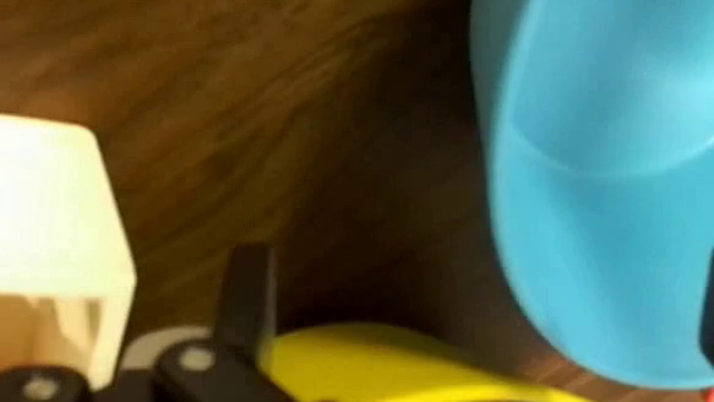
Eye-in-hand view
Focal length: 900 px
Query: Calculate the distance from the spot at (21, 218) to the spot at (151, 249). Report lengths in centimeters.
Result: 6.6 cm
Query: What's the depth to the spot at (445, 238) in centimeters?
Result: 26.5 cm
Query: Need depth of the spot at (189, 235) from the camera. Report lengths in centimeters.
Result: 23.1 cm
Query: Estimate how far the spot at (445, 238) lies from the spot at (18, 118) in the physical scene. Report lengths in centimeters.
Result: 12.5 cm
